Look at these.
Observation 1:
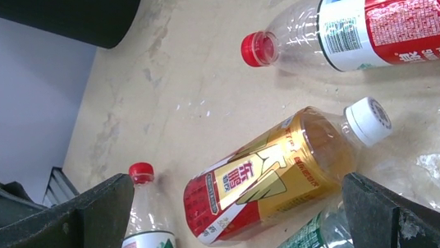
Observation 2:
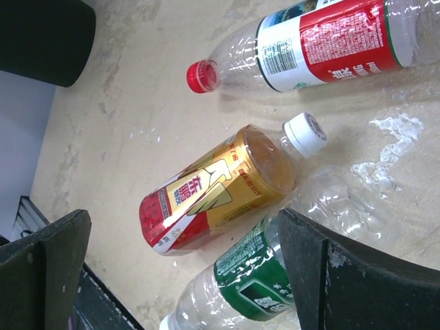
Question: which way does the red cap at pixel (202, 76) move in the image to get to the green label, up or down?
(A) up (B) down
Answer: B

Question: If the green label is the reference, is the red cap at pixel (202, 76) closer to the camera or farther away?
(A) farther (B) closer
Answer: A

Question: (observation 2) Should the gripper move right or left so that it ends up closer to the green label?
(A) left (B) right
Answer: B

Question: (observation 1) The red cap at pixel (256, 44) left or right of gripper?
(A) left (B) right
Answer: B

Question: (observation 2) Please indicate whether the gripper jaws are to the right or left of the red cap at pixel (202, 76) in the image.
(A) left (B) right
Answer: A

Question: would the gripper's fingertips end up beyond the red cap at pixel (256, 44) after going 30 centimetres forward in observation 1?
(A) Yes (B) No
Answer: A

